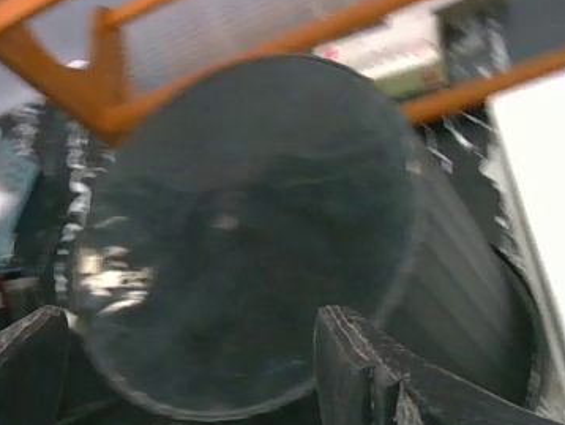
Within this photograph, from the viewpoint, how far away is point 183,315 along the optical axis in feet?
0.90

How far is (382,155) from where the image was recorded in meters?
0.26

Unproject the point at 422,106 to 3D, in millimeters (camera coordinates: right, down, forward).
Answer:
(121, -92, 565)

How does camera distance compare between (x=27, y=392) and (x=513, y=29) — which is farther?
(x=513, y=29)

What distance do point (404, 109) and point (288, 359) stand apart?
372mm

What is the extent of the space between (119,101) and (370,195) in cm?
35.9

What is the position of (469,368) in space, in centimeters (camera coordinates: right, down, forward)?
(9.0, 7.6, 30.5)

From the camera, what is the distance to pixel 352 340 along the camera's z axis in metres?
0.12

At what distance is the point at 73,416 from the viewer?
0.31 metres

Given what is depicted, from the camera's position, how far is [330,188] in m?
0.27

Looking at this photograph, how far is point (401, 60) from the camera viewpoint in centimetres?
55.9

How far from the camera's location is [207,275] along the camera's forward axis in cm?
27.8

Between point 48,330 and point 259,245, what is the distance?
154mm

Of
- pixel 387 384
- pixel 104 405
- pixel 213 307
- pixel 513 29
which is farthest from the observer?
pixel 513 29

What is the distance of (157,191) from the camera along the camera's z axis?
31.1 cm

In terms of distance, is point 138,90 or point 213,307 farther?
point 138,90

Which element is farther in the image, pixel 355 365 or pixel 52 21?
pixel 52 21

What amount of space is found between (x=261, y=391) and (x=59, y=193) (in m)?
0.59

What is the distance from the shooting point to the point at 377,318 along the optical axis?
0.23m

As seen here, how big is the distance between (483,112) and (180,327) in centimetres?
38.7

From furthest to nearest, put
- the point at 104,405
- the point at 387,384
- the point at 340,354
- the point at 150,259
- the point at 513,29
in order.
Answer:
the point at 513,29
the point at 104,405
the point at 150,259
the point at 340,354
the point at 387,384

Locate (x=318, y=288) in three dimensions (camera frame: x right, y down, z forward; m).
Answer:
(0.014, 0.031, 0.254)

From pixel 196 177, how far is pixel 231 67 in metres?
0.06
